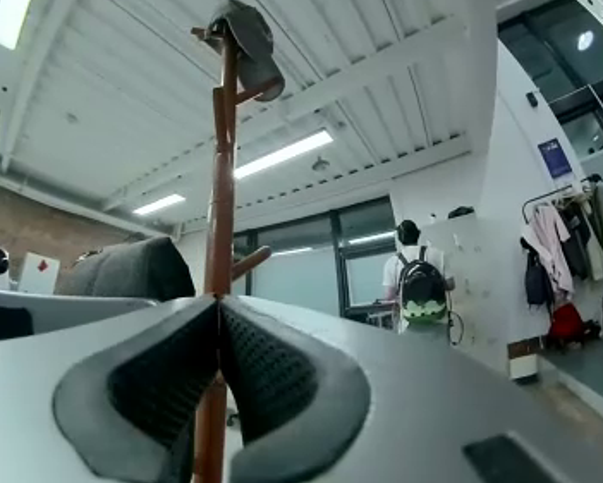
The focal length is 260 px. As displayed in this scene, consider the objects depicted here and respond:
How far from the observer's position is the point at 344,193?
395.4cm

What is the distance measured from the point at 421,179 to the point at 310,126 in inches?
71.55

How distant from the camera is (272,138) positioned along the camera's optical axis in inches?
108.31

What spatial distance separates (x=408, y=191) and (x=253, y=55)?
360.9 cm

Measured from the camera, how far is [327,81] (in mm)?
2013

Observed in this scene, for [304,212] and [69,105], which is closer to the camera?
[69,105]

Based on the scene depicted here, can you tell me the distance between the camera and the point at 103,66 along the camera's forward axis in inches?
55.46

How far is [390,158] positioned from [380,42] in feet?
6.554

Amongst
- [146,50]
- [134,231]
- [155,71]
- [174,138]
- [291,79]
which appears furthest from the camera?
[134,231]

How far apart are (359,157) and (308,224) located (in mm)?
1430

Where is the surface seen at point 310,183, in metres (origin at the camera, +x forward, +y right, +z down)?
(4.137, 0.155, -0.907)

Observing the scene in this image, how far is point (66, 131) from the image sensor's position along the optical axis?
203.0 centimetres

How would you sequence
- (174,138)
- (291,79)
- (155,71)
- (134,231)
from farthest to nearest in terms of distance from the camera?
1. (134,231)
2. (174,138)
3. (291,79)
4. (155,71)

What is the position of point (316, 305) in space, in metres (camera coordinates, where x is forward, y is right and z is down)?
(4.220, 0.248, 0.971)

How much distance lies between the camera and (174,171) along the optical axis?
2.969 meters

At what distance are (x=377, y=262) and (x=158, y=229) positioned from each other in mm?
3871

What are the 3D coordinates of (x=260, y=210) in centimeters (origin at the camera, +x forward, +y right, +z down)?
(449.0, -69.8, -52.0)

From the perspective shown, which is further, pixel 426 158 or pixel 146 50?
pixel 426 158

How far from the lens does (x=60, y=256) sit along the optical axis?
327.7 cm

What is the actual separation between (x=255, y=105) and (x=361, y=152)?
1686 millimetres

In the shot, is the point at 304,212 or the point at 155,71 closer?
the point at 155,71

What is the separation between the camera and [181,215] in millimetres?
4663

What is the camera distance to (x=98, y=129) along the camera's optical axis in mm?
2149
